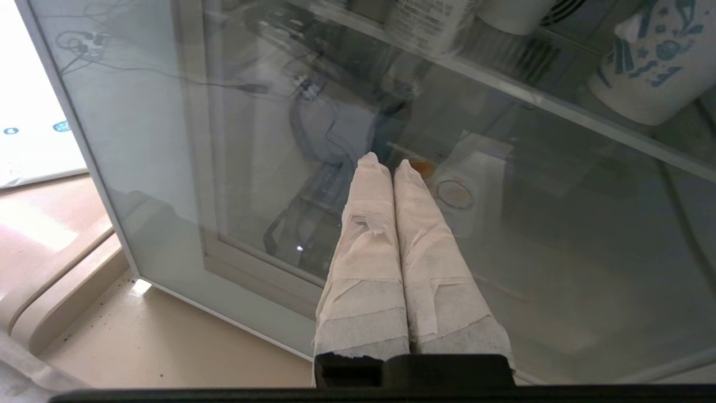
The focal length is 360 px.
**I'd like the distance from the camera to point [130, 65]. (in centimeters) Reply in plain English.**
Along the camera's viewing axis, point [130, 65] is 14.9 centimeters out.

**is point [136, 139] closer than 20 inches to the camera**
yes

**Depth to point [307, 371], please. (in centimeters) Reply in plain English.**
Point [307, 371] appears at a camera distance of 28.5 centimeters.

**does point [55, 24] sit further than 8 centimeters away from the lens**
yes

